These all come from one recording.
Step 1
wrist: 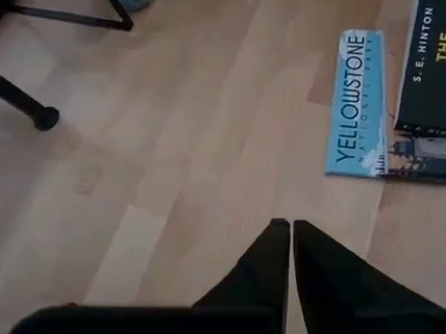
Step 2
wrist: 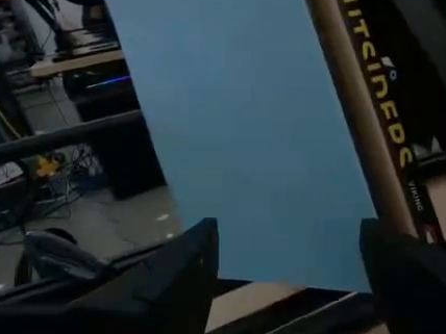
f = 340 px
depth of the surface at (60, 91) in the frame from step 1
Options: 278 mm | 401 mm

401 mm

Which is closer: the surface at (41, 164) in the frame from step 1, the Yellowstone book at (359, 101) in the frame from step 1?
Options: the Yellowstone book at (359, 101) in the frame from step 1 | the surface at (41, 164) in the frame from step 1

the Yellowstone book at (359, 101) in the frame from step 1

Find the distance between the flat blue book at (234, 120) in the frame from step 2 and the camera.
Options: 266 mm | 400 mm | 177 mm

177 mm

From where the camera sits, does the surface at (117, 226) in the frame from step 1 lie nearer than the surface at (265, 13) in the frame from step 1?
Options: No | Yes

Yes

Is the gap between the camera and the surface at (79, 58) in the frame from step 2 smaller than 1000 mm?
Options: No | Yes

No

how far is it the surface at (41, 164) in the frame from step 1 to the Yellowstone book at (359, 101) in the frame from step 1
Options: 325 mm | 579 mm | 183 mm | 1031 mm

325 mm

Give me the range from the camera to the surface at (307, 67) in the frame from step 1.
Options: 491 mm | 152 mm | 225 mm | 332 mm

332 mm

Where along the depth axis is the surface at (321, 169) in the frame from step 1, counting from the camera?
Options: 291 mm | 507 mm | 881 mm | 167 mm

291 mm

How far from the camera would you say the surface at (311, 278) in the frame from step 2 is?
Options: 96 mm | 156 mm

156 mm

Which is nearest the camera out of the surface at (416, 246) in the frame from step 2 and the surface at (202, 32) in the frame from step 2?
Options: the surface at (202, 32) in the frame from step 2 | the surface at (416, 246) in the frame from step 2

the surface at (416, 246) in the frame from step 2

